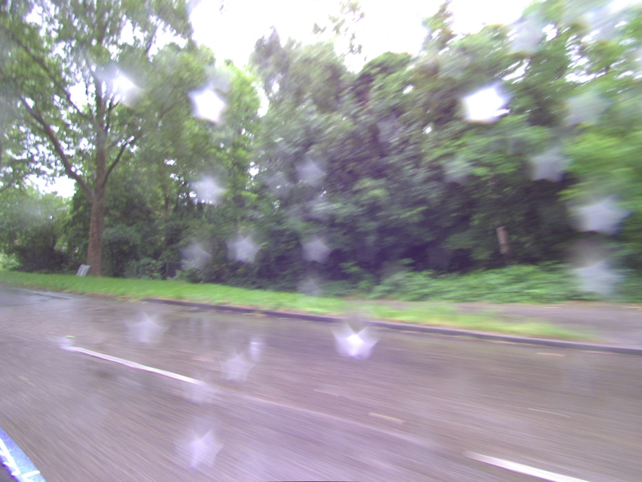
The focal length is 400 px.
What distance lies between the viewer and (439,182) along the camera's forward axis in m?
13.7

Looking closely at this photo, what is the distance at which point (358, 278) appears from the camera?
14900 mm

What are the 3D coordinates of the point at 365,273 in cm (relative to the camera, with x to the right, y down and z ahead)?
(162, 116, 1459)

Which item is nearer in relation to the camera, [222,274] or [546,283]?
[546,283]

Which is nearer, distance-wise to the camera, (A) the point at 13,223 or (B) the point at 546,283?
(B) the point at 546,283

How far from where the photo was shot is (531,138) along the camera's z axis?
1177 cm

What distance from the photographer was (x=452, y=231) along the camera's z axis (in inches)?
555

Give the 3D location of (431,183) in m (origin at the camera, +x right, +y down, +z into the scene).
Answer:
(3.79, -1.92, 13.77)

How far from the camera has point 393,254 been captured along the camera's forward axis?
15900mm

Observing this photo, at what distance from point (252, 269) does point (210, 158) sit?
595 centimetres

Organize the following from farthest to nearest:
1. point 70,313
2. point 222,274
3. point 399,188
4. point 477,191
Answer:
1. point 222,274
2. point 477,191
3. point 399,188
4. point 70,313

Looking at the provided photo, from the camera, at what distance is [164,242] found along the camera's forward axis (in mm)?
32424

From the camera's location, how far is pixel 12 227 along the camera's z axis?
3366 centimetres

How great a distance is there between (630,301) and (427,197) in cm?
662

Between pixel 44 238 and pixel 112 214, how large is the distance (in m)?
8.65

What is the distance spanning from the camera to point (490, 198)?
535 inches

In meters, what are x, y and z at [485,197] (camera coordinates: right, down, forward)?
(5.57, -1.42, 13.62)

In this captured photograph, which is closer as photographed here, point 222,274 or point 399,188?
point 399,188

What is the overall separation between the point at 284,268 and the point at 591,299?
1195cm

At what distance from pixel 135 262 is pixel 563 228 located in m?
25.9

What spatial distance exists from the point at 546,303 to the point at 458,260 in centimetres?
617

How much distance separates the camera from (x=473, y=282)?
11.4 metres

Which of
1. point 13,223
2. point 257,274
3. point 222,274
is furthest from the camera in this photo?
point 13,223
